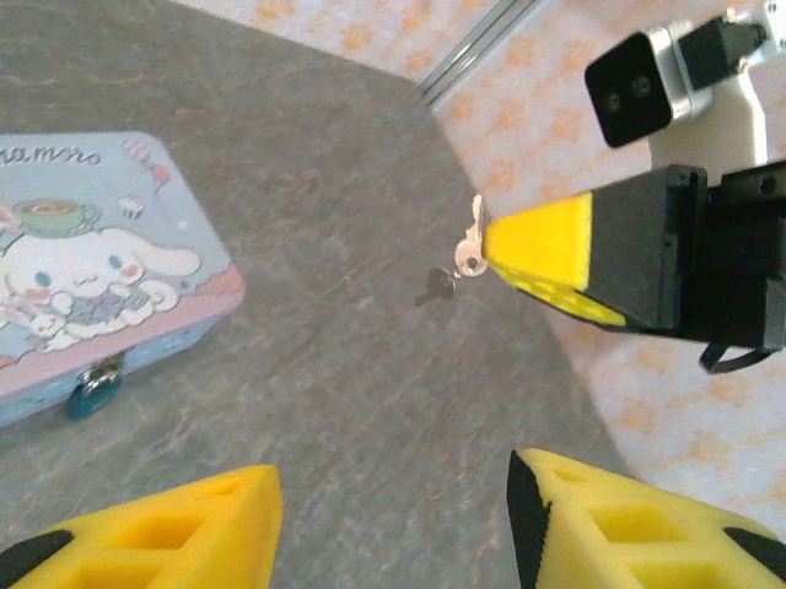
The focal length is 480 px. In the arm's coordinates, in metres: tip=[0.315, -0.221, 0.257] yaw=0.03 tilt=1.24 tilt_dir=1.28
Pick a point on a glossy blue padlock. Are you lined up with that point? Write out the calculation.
Glossy blue padlock: pixel (92, 394)
Spot straight below the gripper: below the image
Error right in the image ≈ -0.029 m
Error up in the image ≈ 0.088 m
Image right, in the arm's axes = (cos(yaw), sin(yaw)) = (cos(0.03), sin(0.03)) = (1.000, 0.030)
Image up, in the arm's axes = (-sin(yaw), cos(yaw)) = (-0.030, 1.000)
Move = error right * image right + error up * image up = -0.029 * (1.000, 0.030) + 0.088 * (-0.030, 1.000) = (-0.032, 0.087) m
Goal = tip + move = (0.315, -0.221) + (-0.032, 0.087) = (0.283, -0.134) m
Length of the move = sqrt((-0.032)^2 + 0.087^2) = 0.093 m
Lined up (within 0.02 m)? 0.093 >= 0.02, so no
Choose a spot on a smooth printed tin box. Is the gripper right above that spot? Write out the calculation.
Smooth printed tin box: pixel (98, 264)
Spot straight below the gripper: below the image
Error right in the image ≈ -0.056 m
Error up in the image ≈ 0.135 m
Image right, in the arm's axes = (cos(yaw), sin(yaw)) = (cos(0.03), sin(0.03)) = (1.000, 0.030)
Image up, in the arm's axes = (-sin(yaw), cos(yaw)) = (-0.030, 1.000)
Move = error right * image right + error up * image up = -0.056 * (1.000, 0.030) + 0.135 * (-0.030, 1.000) = (-0.060, 0.133) m
Goal = tip + move = (0.315, -0.221) + (-0.060, 0.133) = (0.255, -0.088) m
Length of the move = sqrt((-0.060)^2 + 0.133^2) = 0.146 m
Lined up (within 0.02 m)? 0.146 >= 0.02, so no
